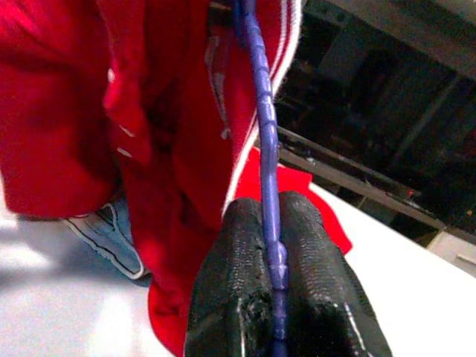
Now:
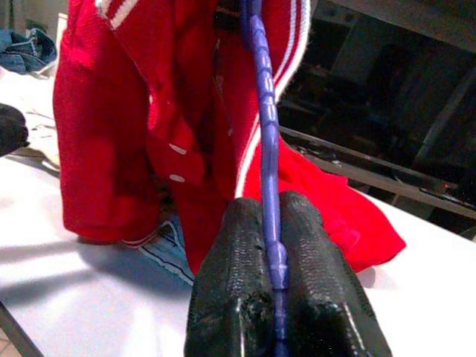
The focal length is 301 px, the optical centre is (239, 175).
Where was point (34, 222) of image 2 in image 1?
out of view
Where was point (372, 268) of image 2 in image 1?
hidden
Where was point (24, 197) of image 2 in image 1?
out of view
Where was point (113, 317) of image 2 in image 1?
[26, 300]
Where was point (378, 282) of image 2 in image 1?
hidden
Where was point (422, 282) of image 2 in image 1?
[362, 286]
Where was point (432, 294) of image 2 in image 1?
[368, 297]
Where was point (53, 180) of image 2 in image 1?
out of view
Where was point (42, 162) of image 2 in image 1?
out of view
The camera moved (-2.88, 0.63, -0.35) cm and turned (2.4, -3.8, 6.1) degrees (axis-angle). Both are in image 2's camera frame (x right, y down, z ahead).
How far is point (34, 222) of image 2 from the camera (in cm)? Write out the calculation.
In image 1: out of view, so can't triangulate
Estimated depth ≈ 24.7 cm
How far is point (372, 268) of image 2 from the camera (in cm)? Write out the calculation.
In image 1: hidden, so can't triangulate
Estimated depth ≈ 36.1 cm
